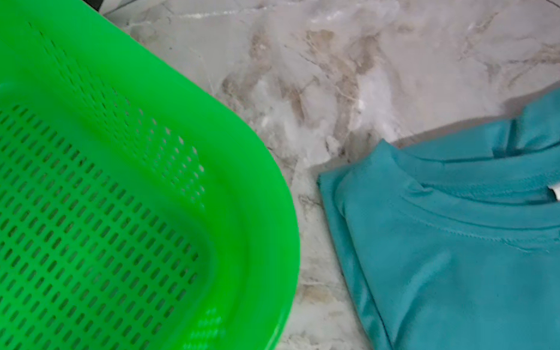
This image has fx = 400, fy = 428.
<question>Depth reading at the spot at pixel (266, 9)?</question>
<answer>I'd estimate 28.1cm.</answer>
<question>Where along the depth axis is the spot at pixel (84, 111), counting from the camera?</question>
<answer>Depth: 23.3cm.</answer>
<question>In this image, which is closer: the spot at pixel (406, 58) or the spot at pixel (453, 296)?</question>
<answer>Pretty sure it's the spot at pixel (453, 296).</answer>
